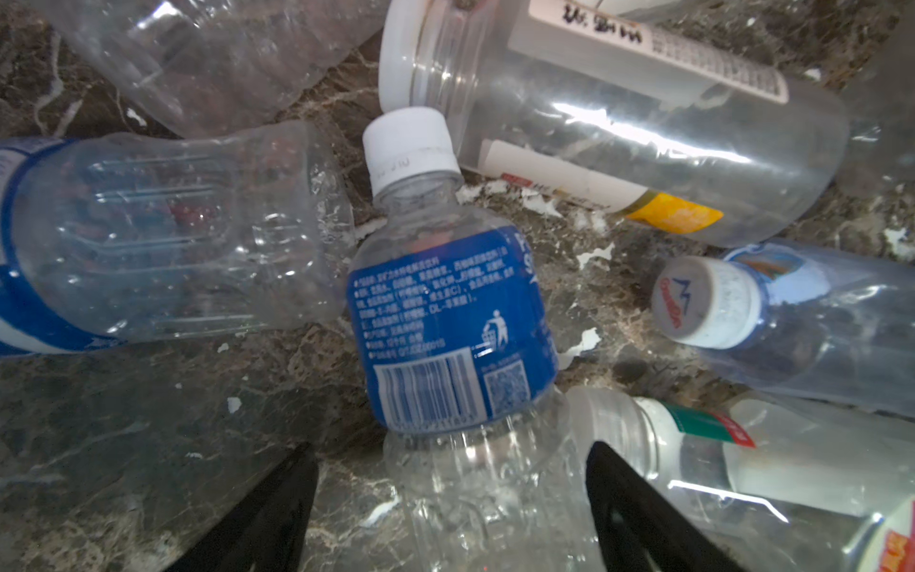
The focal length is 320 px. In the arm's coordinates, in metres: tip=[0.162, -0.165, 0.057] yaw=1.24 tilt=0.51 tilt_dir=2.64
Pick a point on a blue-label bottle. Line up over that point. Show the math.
Blue-label bottle: at (445, 322)
Spot straight below the gripper: (445, 461)
Gap right in the picture: about -0.002 m
Gap up in the picture: about 0.039 m
Picture right, in the arm's axes = (cos(yaw), sin(yaw)) = (cos(1.24), sin(1.24)) = (0.325, 0.946)
Picture up, in the arm's axes = (-sin(yaw), cos(yaw)) = (-0.946, 0.325)
Move = gap right * picture right + gap up * picture up = -0.002 * (0.325, 0.946) + 0.039 * (-0.946, 0.325) = (-0.038, 0.011) m
Target = tip + move = (0.162, -0.165) + (-0.038, 0.011) = (0.124, -0.154) m
Length of the move = sqrt((-0.038)^2 + 0.011^2) = 0.040 m
Lined up before moving (within 0.02 m)? 0.040 >= 0.02, so no
